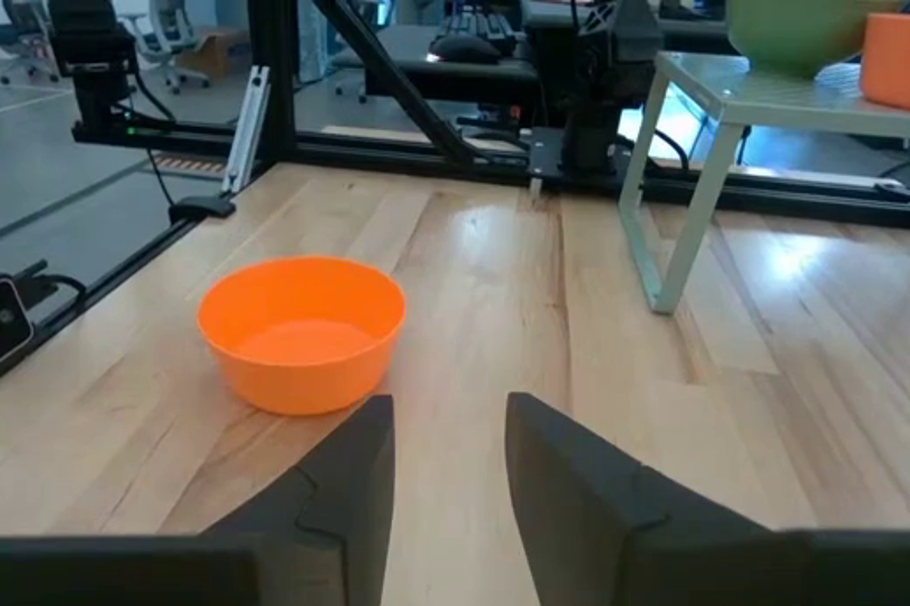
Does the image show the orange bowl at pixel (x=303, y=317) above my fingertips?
Yes.
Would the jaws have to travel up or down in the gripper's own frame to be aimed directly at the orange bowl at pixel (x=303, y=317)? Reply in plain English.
In gripper coordinates, the vertical direction toward the orange bowl at pixel (x=303, y=317) is down.
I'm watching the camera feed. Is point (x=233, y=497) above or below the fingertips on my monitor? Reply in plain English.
Point (x=233, y=497) appears below the fingertips in the shot.
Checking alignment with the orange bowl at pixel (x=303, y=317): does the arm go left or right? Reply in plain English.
To bring the tool in line with the orange bowl at pixel (x=303, y=317), nudge it left.
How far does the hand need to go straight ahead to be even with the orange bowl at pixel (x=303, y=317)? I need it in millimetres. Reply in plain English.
Counting only the direction the gripper points, the orange bowl at pixel (x=303, y=317) is ahead of the jaw tips by 269 millimetres.
